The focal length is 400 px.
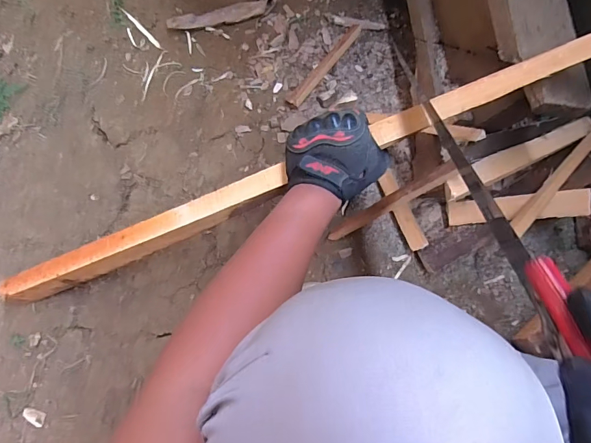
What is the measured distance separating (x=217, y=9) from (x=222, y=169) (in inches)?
11.56

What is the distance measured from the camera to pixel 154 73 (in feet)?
2.319

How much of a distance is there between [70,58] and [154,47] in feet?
0.478

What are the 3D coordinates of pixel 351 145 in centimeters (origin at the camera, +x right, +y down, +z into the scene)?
(6.2, -8.4, 44.7)

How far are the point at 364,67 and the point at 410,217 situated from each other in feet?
0.929

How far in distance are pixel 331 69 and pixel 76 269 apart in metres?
0.512

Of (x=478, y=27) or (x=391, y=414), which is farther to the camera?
(x=478, y=27)

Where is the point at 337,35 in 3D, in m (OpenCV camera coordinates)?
(0.074, -0.325, 0.714)

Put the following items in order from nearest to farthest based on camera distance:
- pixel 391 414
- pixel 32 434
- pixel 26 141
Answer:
pixel 391 414
pixel 32 434
pixel 26 141

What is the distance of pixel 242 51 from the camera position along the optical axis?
71.3 centimetres

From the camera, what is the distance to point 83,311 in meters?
0.624

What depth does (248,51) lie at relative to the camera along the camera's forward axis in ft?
2.341

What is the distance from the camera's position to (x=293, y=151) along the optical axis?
0.472 meters

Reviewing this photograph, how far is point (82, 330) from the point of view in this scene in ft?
2.035

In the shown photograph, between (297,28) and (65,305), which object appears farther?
(297,28)

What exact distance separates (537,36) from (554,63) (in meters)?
0.062

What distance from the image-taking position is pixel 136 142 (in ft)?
2.244

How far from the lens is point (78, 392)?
1.984 ft

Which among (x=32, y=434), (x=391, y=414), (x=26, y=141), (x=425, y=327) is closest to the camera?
(x=391, y=414)

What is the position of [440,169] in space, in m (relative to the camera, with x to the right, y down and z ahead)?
(0.195, -0.070, 0.543)

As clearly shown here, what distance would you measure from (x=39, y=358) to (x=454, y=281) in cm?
65.4

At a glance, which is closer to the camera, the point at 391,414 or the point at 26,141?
the point at 391,414

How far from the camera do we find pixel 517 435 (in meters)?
0.132
